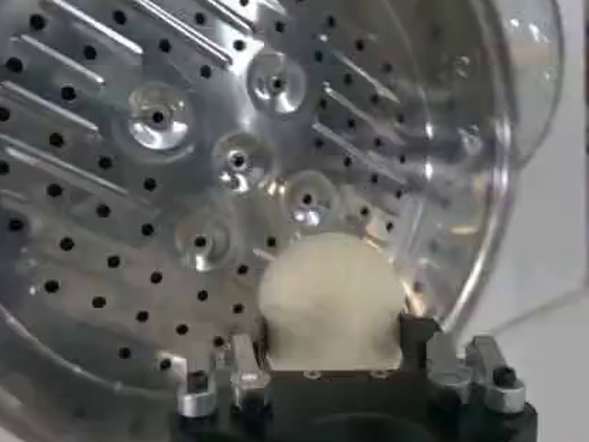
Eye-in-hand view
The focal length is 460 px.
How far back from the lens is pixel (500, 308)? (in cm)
About 59.6 centimeters

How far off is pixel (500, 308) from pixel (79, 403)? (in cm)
About 52.3 centimeters

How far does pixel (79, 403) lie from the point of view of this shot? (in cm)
About 24.1 centimeters

